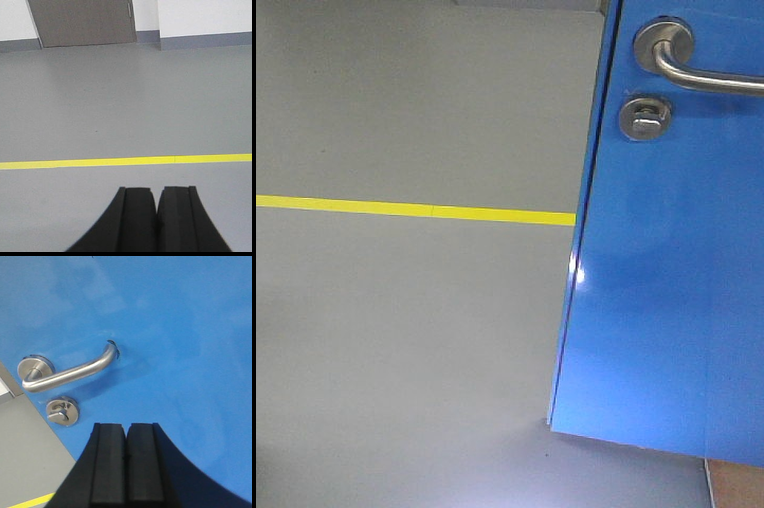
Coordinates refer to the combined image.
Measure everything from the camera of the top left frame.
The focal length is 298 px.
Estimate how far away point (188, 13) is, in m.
2.433
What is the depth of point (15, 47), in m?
2.916
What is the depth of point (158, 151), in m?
1.515
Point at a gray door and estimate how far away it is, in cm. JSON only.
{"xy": [83, 20], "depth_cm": 274.2}
